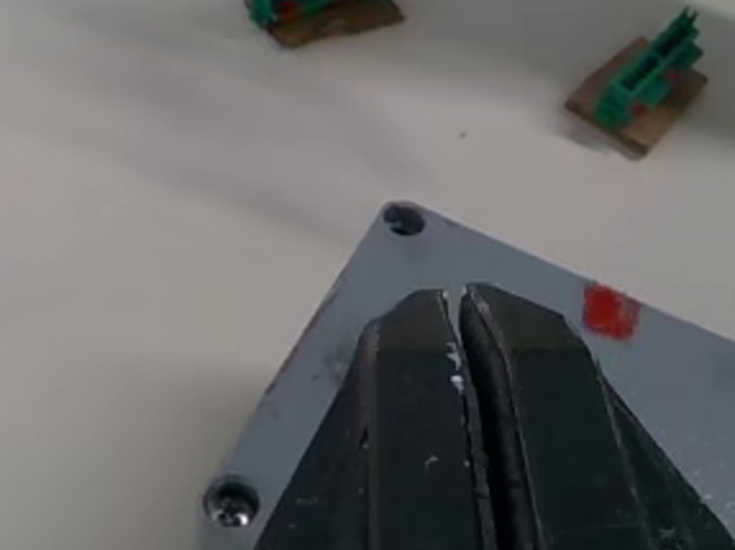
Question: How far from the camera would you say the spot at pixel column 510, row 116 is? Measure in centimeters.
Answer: 26.8 cm

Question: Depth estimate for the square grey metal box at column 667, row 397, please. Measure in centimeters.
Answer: 15.7 cm

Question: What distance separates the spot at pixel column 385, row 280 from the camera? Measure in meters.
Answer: 0.164 m

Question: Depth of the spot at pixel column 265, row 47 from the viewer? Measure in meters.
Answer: 0.269 m

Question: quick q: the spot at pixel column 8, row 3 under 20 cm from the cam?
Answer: no

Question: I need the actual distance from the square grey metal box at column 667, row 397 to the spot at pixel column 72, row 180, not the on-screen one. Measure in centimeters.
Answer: 14.3 cm

